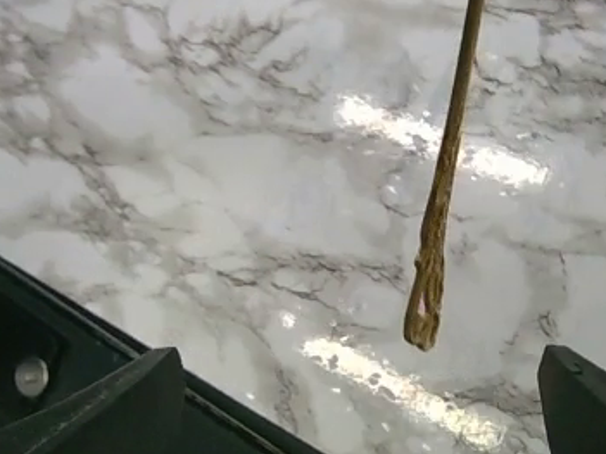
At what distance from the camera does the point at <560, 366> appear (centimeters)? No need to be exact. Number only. 13
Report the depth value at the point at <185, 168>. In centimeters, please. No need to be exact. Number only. 47
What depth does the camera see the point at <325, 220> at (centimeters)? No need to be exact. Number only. 41
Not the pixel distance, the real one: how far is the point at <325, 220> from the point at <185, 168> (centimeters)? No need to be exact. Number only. 11
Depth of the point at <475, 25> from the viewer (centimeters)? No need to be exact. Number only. 38
